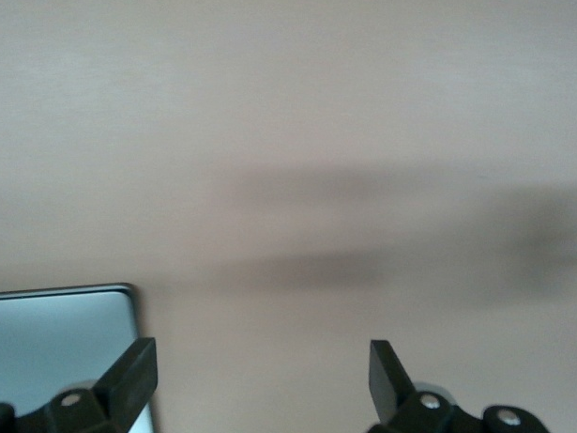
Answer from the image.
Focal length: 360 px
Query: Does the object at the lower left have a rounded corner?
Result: Yes, it does.
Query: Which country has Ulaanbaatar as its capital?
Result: Mongolia
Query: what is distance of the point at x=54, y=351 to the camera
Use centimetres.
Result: 31.9 centimetres
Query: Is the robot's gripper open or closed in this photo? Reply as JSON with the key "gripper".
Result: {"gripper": "open"}
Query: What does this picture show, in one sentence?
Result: Two black gripper fingers reach over a plain pale surface with soft shadows, and a bluish-grey object with a dark rim is partly in view at the lower left.
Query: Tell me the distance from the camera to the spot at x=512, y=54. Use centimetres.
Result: 31.7 centimetres
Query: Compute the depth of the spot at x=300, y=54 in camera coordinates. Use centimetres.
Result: 29.8 centimetres
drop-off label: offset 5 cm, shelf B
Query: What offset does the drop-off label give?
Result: 5 cm
